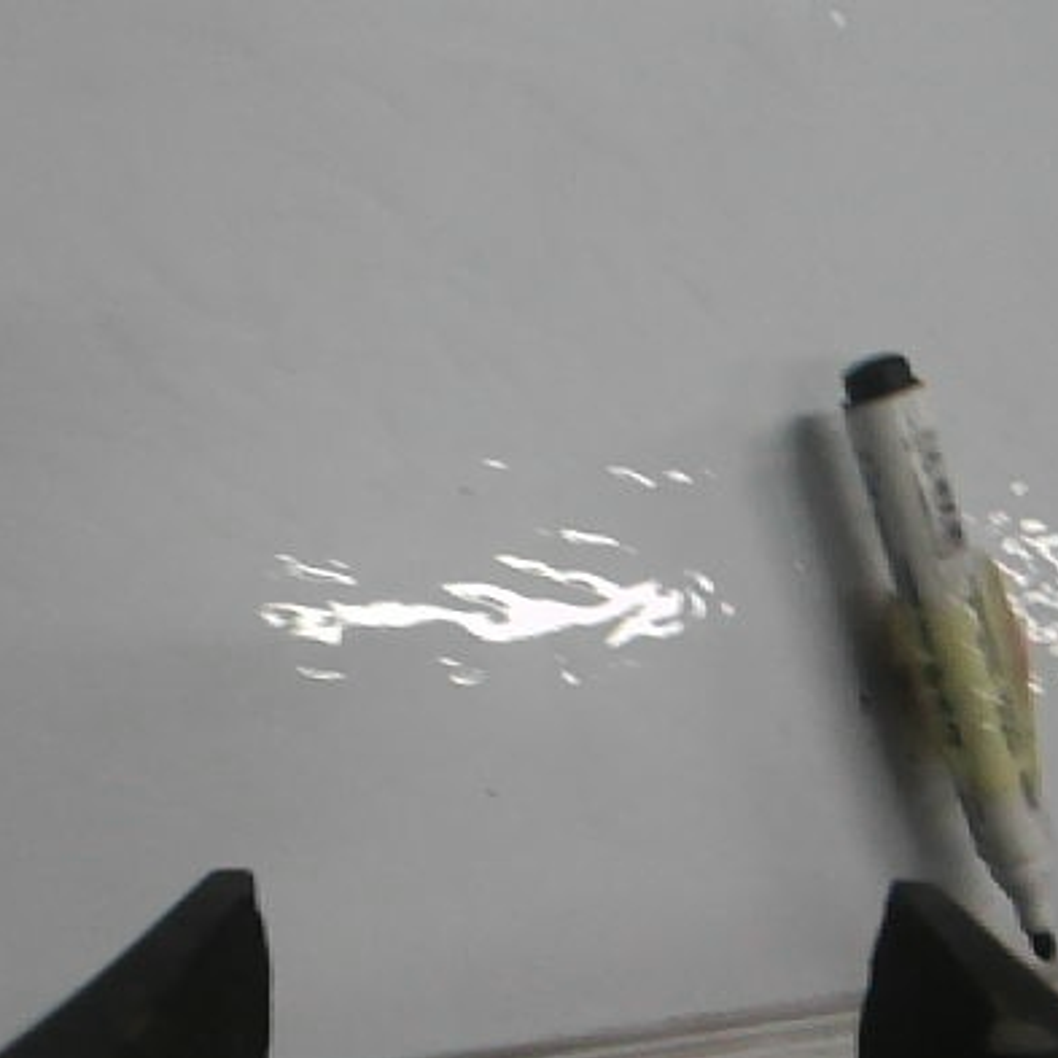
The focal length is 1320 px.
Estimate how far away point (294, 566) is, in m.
0.246
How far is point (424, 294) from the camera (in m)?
0.250
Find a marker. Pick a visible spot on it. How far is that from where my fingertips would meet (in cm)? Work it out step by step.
Where the fingertips would meet: at (573, 970), depth ≈ 11.6 cm
Marker: at (957, 631), depth ≈ 25.6 cm
Ahead = object depth - fingertip depth = 25.6 - 11.6 = 14.0 cm
Right of the fingertips ≈ 7.3 cm
Down from the fingertips ≈ -2.6 cm
Straight-line distance = √(ahead² + right² + down²) = √(14.0² + 7.3² + (-2.6)²) = 16.0 cm
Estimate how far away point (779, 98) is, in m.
0.266
